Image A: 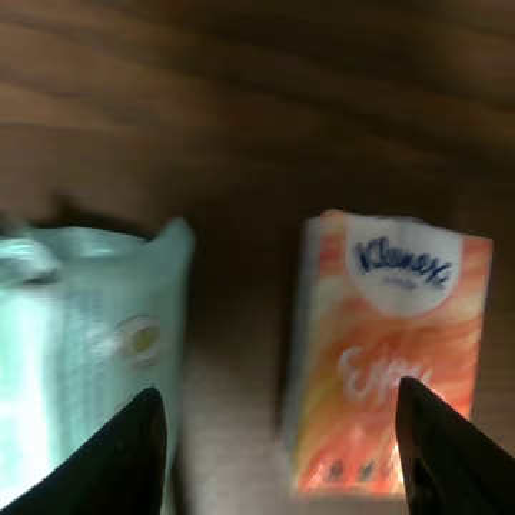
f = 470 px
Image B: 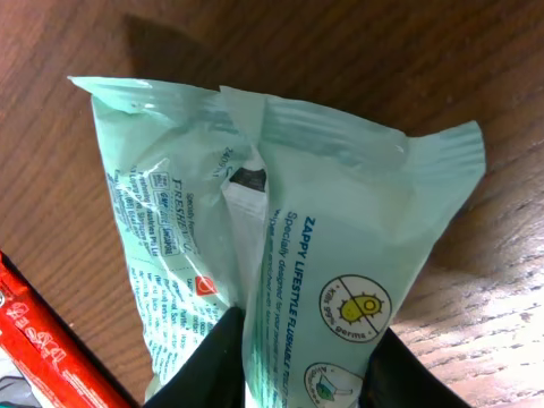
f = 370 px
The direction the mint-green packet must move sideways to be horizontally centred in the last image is left.
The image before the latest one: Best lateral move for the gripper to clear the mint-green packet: right.
